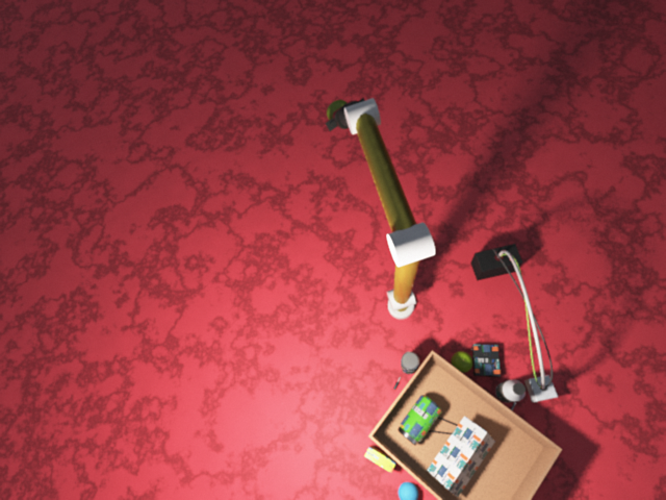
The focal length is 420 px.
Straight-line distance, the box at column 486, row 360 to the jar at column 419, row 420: 0.28 meters.
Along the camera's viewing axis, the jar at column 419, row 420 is 1.19 meters out.
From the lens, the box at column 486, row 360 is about 1.27 meters away.
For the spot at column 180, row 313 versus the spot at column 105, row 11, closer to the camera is the spot at column 180, row 313.
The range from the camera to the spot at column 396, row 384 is 1.30 meters.
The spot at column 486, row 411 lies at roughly 1.24 meters from the camera.
